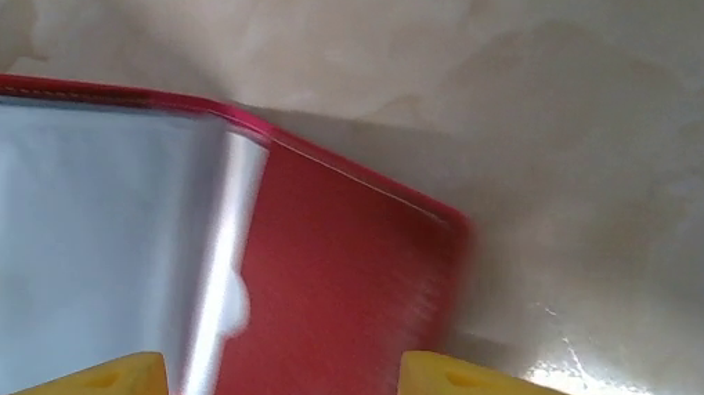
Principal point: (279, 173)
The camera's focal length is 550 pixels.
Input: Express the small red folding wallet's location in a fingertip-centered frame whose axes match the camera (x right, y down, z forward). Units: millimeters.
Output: [-53, -22, 43]
